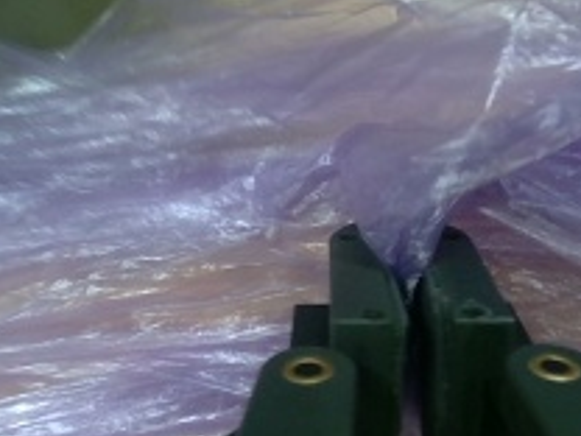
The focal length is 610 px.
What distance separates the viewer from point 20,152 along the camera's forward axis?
14.6 cm

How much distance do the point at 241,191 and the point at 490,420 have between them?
0.080m

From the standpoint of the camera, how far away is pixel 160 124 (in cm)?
14.9

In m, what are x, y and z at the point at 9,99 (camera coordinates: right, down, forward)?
(-0.067, -0.029, 0.152)

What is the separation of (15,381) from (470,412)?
8.5 centimetres

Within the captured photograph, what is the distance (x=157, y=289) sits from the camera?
0.417 feet

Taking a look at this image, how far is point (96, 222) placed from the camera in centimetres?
13.6

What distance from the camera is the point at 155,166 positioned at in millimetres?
143

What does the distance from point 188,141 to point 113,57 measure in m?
0.035

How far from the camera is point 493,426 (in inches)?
2.83

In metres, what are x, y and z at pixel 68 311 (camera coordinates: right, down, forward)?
(-0.044, 0.019, 0.125)

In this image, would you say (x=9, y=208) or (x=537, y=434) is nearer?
(x=537, y=434)

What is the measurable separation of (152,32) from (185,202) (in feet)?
0.175

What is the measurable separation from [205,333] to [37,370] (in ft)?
0.102

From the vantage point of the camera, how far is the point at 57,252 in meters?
0.132

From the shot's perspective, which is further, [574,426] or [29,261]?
[29,261]

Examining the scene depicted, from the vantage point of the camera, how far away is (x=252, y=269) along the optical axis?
0.128 m

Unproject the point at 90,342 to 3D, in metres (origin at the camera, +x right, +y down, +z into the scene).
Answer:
(-0.038, 0.024, 0.121)

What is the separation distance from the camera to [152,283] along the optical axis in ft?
0.419

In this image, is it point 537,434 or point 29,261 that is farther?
point 29,261
